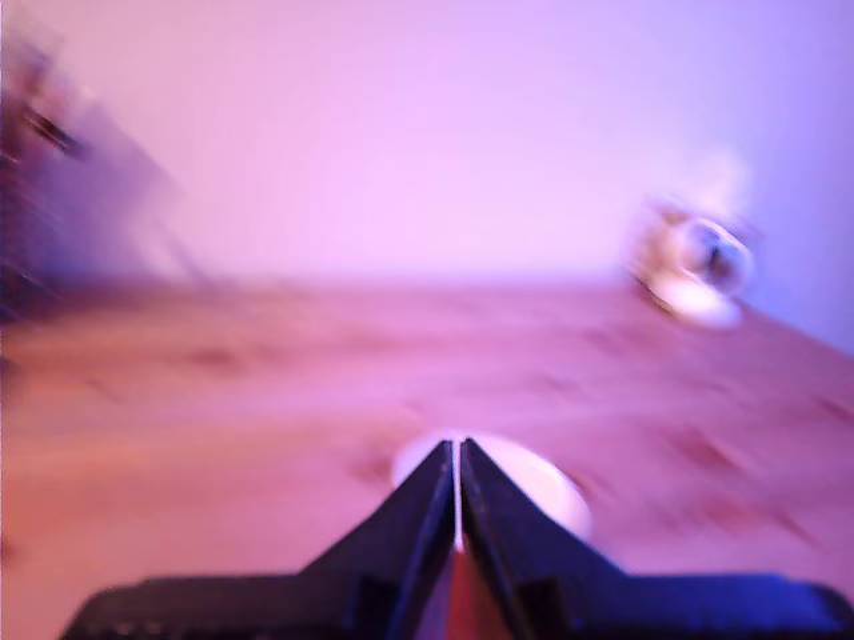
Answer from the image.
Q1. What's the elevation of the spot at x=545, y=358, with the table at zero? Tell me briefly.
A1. Its height is 0 millimetres.

